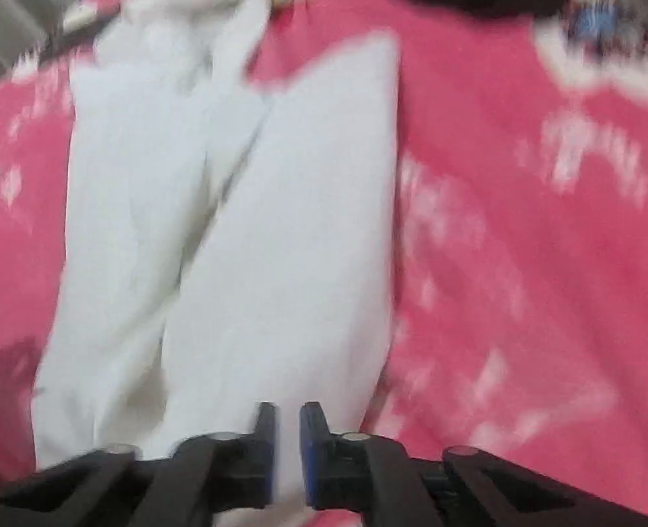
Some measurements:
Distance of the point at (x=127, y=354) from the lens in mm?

Depth: 294 mm.

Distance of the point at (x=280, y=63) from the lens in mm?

Depth: 402 mm.

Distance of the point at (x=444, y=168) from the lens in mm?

Depth: 312 mm.

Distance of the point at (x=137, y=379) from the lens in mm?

Depth: 285 mm.

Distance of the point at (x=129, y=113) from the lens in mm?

Depth: 428 mm.

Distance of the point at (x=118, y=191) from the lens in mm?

Depth: 380 mm.

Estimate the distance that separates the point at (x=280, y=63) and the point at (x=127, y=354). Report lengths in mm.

Roughly 273 mm.

